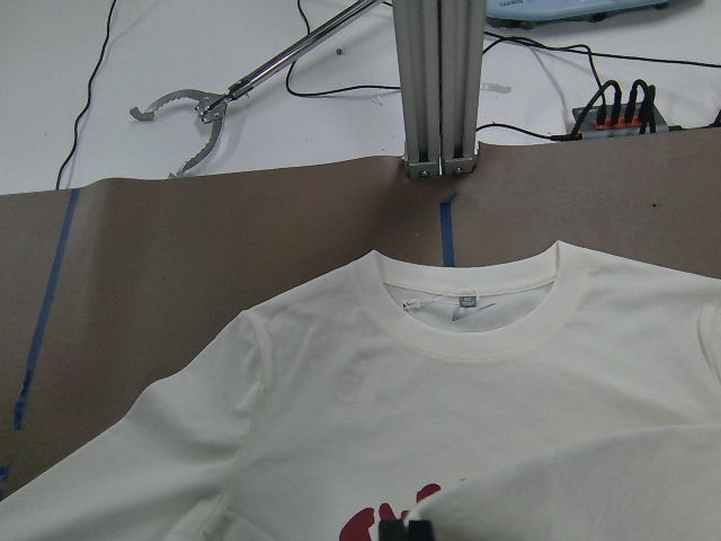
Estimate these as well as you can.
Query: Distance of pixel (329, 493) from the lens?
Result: 40.4 cm
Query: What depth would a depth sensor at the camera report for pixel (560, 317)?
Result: 43.6 cm
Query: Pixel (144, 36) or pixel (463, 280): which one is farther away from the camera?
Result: pixel (144, 36)
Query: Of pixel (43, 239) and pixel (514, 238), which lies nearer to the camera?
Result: pixel (514, 238)
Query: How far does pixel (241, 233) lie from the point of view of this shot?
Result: 51.8 cm
